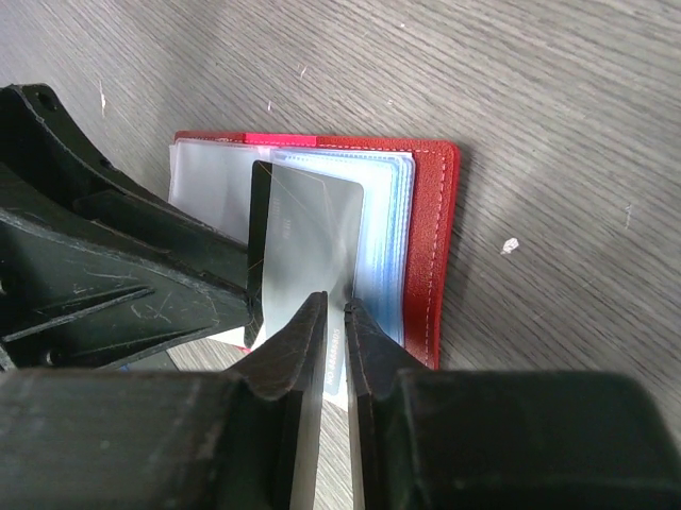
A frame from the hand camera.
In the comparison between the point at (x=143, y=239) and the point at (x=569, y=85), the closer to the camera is the point at (x=569, y=85).
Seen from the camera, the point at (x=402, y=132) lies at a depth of 5.4 inches.
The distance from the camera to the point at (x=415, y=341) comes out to 5.4 inches.
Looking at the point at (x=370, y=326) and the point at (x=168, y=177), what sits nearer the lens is the point at (x=370, y=326).
